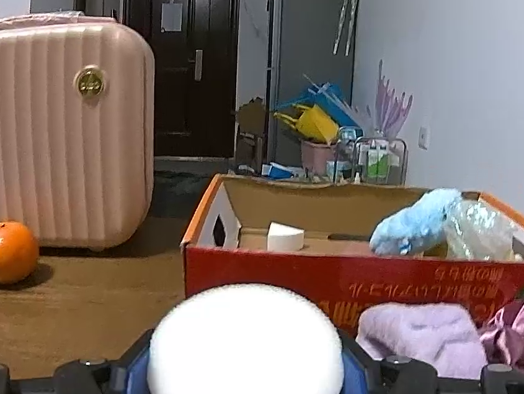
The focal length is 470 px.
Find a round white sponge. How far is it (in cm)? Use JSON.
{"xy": [244, 373], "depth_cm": 11.6}
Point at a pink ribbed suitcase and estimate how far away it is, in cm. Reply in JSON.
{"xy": [24, 118], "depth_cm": 40.8}
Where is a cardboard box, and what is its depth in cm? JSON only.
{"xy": [337, 216], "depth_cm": 53.7}
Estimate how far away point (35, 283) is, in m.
0.398
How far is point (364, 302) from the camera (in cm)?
32.4
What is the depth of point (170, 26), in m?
4.326
